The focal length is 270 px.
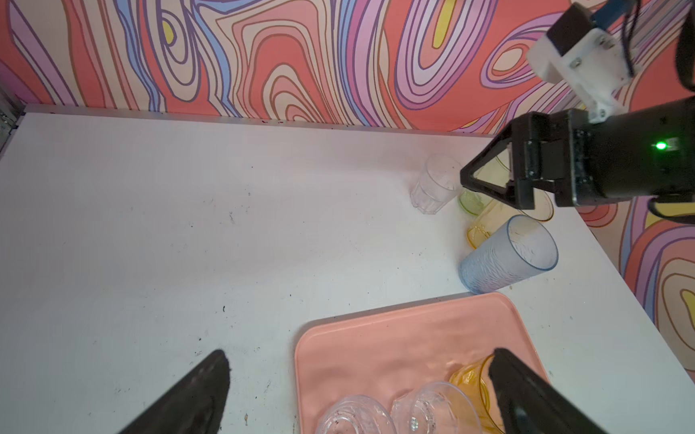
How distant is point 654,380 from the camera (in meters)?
0.460

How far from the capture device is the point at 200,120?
547 mm

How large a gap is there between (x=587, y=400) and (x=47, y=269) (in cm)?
78.9

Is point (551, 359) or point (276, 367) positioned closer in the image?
point (276, 367)

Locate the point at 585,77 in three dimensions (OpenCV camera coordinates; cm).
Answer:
(19.0, -10.4, 20.5)

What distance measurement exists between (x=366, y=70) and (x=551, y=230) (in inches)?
20.93

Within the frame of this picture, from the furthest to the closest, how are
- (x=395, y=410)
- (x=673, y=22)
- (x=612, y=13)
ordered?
1. (x=673, y=22)
2. (x=395, y=410)
3. (x=612, y=13)

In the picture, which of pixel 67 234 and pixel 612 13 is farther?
pixel 67 234

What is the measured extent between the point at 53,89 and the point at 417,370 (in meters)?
0.731

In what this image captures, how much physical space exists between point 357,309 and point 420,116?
0.489m

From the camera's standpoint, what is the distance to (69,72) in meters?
0.464

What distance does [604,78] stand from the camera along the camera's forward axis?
0.200 m

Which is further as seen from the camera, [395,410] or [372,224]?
[372,224]

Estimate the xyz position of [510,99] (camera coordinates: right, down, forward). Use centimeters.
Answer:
(43.3, -29.2, 69.1)

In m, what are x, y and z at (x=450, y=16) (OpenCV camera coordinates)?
(0.198, -0.362, 0.506)

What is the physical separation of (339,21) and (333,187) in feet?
0.912

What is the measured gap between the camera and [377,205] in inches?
20.71

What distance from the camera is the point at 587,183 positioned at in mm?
192

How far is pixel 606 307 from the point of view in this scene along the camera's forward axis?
52.0cm

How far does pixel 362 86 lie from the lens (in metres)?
0.585

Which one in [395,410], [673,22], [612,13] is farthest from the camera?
[673,22]

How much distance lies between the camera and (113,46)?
44.5 cm

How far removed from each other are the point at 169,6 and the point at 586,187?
0.576 meters
